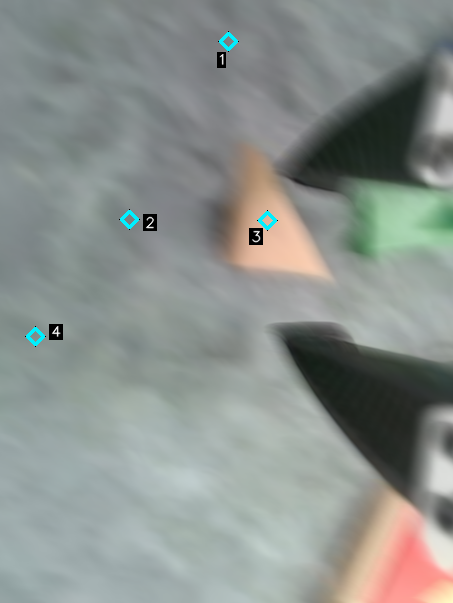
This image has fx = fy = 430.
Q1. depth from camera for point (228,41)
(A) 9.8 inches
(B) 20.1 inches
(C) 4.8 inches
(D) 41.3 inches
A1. C

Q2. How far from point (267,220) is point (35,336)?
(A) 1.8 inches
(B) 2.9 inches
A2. B

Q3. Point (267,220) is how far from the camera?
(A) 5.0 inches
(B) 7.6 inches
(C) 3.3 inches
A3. A

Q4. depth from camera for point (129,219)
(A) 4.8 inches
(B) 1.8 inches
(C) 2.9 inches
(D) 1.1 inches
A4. A

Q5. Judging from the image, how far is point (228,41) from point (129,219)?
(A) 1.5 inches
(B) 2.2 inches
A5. B

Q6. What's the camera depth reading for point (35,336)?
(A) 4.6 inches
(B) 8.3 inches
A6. A

